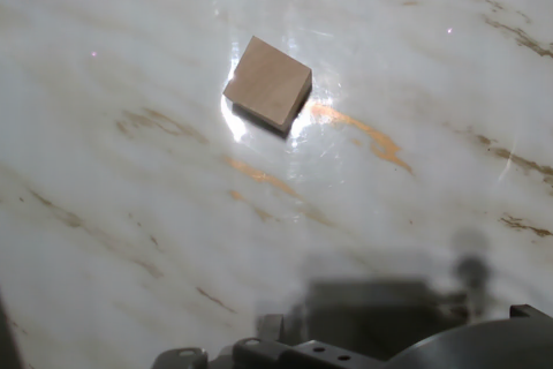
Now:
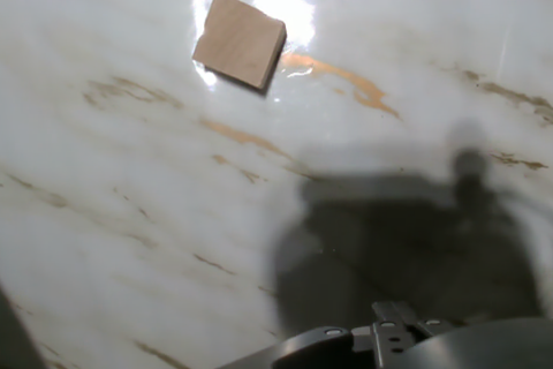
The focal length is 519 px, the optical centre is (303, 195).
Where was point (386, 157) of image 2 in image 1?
[397, 210]
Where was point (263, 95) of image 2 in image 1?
[283, 138]
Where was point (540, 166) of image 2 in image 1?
[548, 234]
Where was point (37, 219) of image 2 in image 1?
[50, 236]
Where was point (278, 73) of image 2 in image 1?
[300, 118]
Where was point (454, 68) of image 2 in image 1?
[467, 131]
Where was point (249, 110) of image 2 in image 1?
[269, 151]
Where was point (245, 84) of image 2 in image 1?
[269, 126]
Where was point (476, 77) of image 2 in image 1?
[488, 142]
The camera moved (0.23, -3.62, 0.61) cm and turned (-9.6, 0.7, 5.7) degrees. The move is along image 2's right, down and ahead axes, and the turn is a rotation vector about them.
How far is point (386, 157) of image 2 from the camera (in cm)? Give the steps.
Match in image 1: (397, 210)
Lens distortion: small
With the camera's turn undone = (397, 210) rotated by (9.6, -0.7, -5.7) degrees = (388, 114)
Parallax in y = 114 - 157 = -43 px
Pixels from centre = 114 - 195 = -81 px
Depth = (focal length * move down - pixels from centre * move ahead) / parallax = (519 * (-3.62) - (-81) * 0.61) / (-43) = (-1878.78 - (-49.41)) / (-43) = -1829.37 / (-43) = 42.5 cm
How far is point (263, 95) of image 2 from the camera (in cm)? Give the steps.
Match in image 1: (283, 138)
Lens distortion: small
With the camera's turn undone = (283, 138) rotated by (9.6, -0.7, -5.7) degrees = (266, 50)
Parallax in y = 50 - 95 = -45 px
Pixels from centre = 50 - 195 = -145 px
Depth = (focal length * move down - pixels from centre * move ahead) / parallax = (519 * (-3.62) - (-145) * 0.61) / (-45) = (-1878.78 - (-88.45)) / (-45) = -1790.33 / (-45) = 39.8 cm
